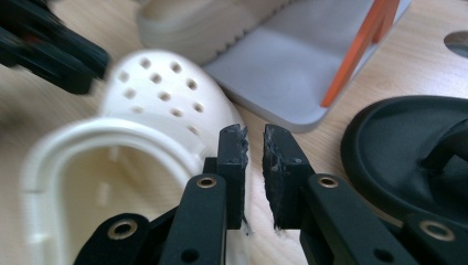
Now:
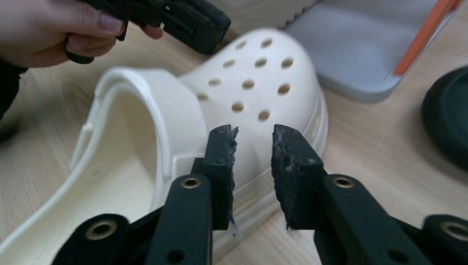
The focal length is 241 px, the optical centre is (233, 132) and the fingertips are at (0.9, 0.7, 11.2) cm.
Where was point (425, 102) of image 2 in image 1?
[345, 136]
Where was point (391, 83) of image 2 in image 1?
[319, 114]
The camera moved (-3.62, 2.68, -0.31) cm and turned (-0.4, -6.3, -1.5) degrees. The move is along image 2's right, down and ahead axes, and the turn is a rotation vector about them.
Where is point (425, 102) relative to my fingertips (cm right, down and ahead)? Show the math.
In image 1: (345, 136)
Lens distortion: small
With the camera's turn undone = (345, 136) rotated by (0.4, 6.3, 1.5) degrees = (379, 138)
Disparity in x = 379 − 425 = -46 px
Pixels from centre = 379 − 233 = 146 px
Depth = (focal length × move right − pixels from centre × move ahead) ÷ disparity = (241 × (-3.62) − 146 × (-0.31)) ÷ (-46) = (-872.42 − (-45.26)) ÷ (-46) = -827.16 ÷ (-46) = 18.0 cm
Right of the camera ≈ 14.5 cm
Down from the camera ≈ -2.3 cm
From the fingertips = (right, down, depth) − fingertips = (14.5, -2.3, 18.0) − (0.9, 0.7, 11.2) = (13.6, -3.0, 6.8) cm
Would closing now pinch that exact spot? no
